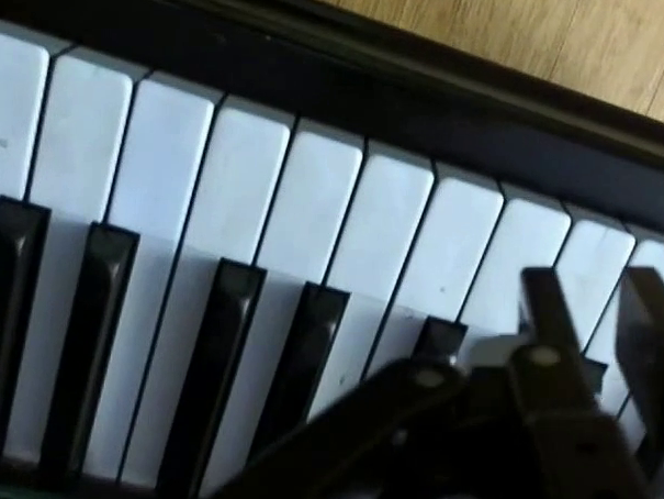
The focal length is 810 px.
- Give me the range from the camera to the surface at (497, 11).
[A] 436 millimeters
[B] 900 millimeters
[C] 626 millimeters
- B
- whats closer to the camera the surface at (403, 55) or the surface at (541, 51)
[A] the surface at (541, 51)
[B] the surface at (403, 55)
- B
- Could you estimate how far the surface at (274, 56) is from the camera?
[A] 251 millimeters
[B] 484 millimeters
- A
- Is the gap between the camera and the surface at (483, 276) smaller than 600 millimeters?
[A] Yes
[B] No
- A
